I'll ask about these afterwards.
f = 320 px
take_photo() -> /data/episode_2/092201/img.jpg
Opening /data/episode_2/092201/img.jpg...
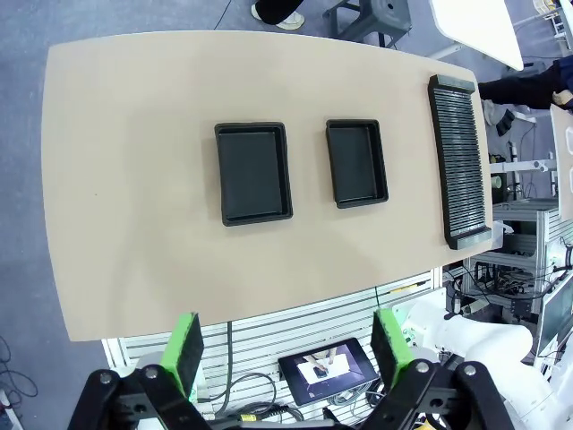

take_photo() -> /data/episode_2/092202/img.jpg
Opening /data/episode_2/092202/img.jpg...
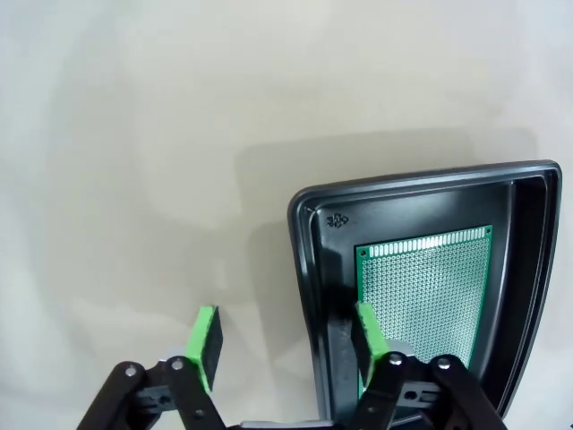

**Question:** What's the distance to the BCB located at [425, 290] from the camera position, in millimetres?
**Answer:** 159 mm.

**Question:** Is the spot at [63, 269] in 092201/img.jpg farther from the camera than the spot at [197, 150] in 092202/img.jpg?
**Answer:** Yes.

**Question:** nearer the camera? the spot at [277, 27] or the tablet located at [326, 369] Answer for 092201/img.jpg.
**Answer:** The tablet located at [326, 369].

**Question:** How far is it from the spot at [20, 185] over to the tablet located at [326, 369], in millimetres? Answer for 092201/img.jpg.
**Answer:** 1477 mm.

